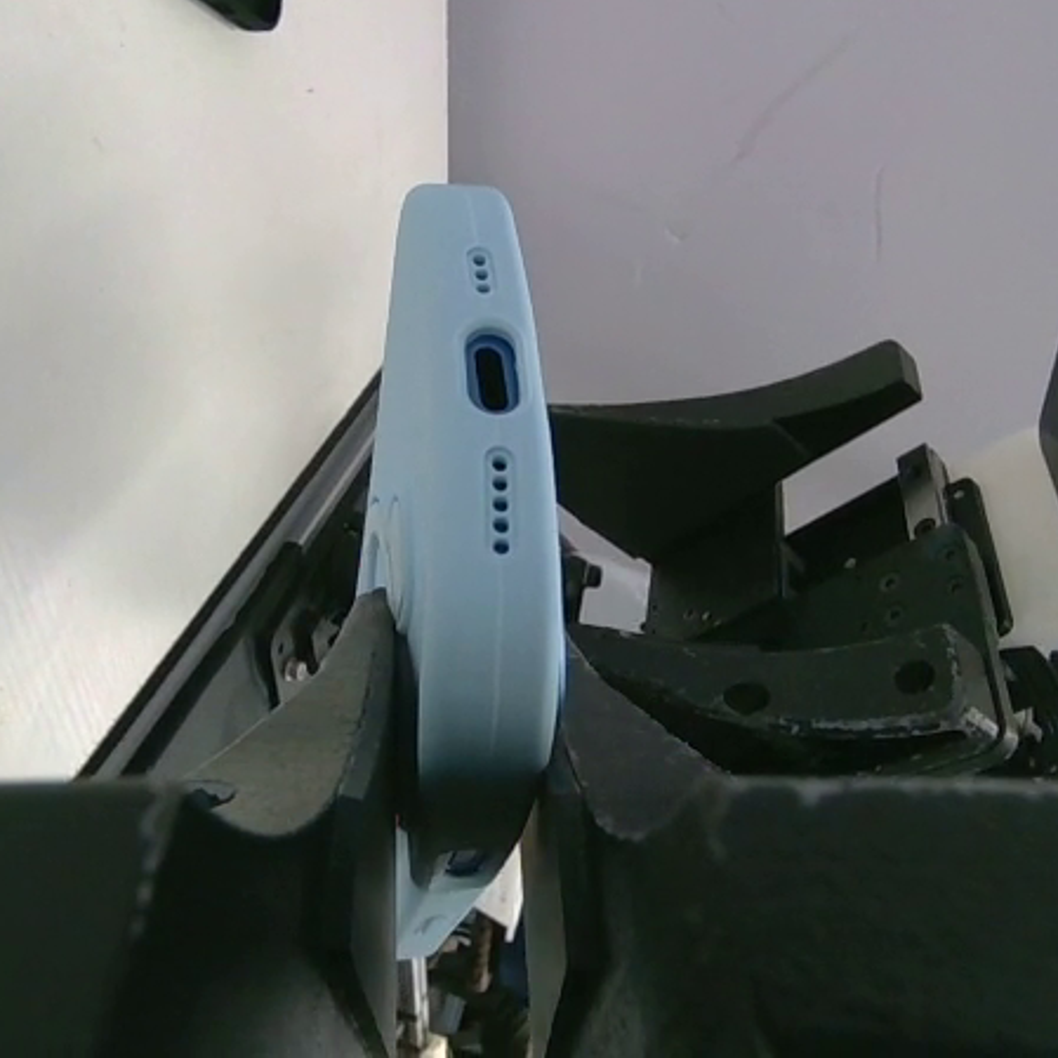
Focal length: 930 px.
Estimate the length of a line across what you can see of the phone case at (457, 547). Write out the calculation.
Actual size: about 8.7 cm
Edges: (439, 184), (476, 897)
Size in the image = sqrt((476 - 439)^2 + (897 - 184)^2) = 714 px
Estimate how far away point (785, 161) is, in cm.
64.5
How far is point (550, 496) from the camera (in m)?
0.095
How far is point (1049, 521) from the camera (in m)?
0.207
